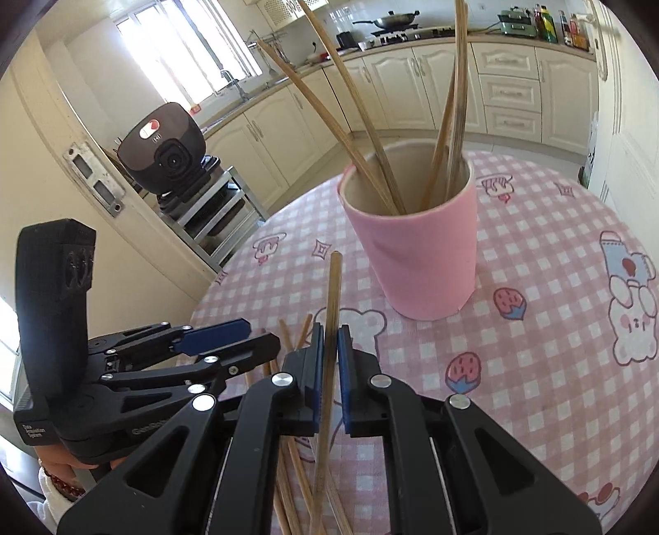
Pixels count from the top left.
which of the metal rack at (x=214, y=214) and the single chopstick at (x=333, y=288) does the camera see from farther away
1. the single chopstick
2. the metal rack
2.
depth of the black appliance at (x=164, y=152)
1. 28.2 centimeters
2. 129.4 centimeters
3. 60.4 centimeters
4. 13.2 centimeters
3.
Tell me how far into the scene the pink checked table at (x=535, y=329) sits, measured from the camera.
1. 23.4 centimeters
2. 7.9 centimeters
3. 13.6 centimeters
3.
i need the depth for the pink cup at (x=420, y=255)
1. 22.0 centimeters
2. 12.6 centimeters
2.
